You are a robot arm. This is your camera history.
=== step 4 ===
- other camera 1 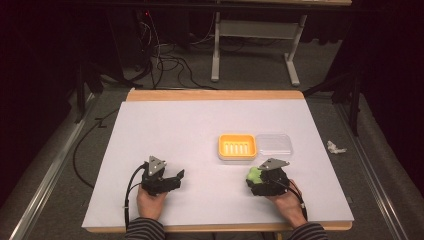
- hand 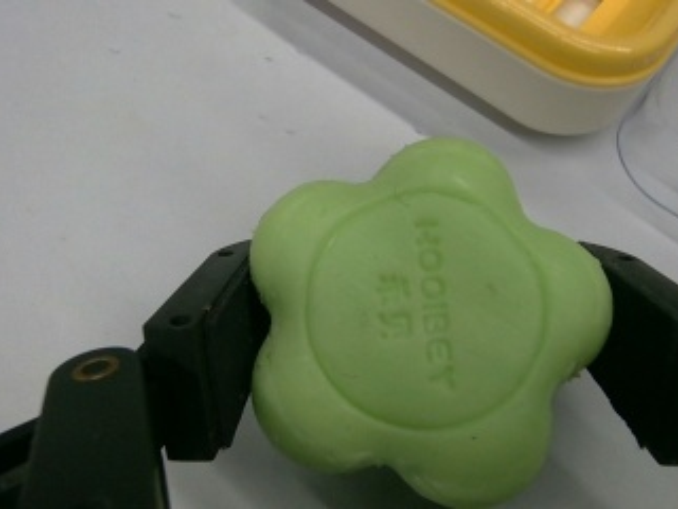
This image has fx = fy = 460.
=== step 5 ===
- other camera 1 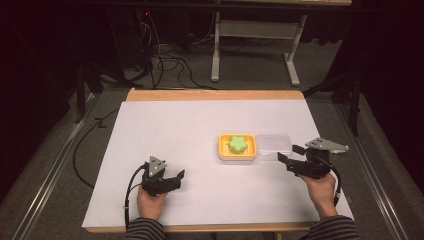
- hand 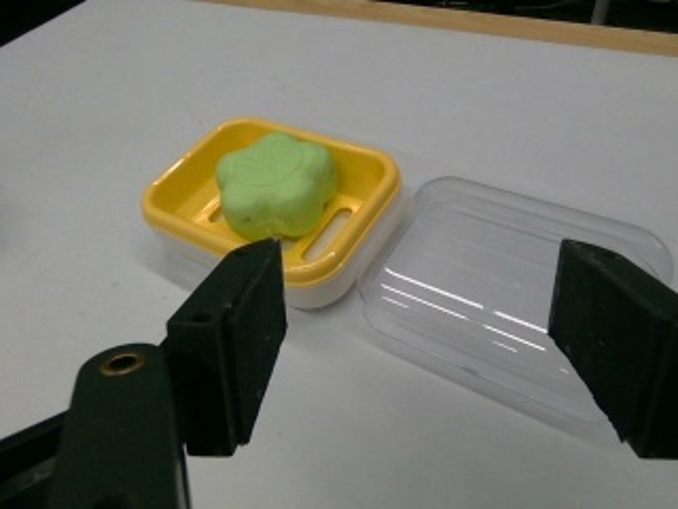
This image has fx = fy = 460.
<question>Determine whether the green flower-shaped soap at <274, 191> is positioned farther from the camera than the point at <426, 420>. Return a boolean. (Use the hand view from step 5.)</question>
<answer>true</answer>
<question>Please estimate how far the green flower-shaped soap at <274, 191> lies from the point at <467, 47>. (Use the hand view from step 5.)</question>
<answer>~9.6 inches</answer>
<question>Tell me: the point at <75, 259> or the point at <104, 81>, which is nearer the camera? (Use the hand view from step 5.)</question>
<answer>The point at <75, 259>, I think.</answer>
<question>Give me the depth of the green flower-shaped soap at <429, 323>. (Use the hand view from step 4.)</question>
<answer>Roughly 2.6 inches.</answer>
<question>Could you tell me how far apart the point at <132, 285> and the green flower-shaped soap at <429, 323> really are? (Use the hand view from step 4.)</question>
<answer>Around 3.3 inches.</answer>
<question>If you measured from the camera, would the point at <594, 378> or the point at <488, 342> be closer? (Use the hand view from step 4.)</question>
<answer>The point at <488, 342>, I think.</answer>
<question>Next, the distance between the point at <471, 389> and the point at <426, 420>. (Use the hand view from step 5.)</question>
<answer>Approximately 0.9 inches.</answer>
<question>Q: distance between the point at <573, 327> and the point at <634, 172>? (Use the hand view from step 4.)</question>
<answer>They're about 3.5 inches apart.</answer>
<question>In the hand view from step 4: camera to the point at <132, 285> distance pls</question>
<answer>Around 4.7 inches.</answer>
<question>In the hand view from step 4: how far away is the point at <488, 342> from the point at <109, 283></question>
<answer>Estimated: 3.8 inches.</answer>
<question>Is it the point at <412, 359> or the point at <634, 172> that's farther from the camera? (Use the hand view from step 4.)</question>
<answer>the point at <634, 172></answer>
